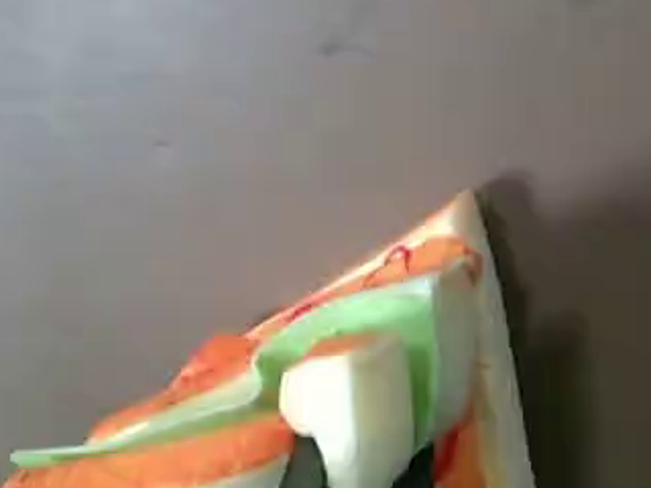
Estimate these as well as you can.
Tell me the distance from the camera to the sandwich at x=249, y=407. Report lengths in inches. Tell me briefly. Depth: 6.1 in.
Estimate depth: the surface at x=373, y=297. Report lengths in inches. Tell me briefly. Maybe 5.7 in.
When you look at this picture and think about how far things are from the camera, which would you say is nearer, the surface at x=403, y=212 or the surface at x=45, y=157? Answer in a sentence. The surface at x=403, y=212 is closer.
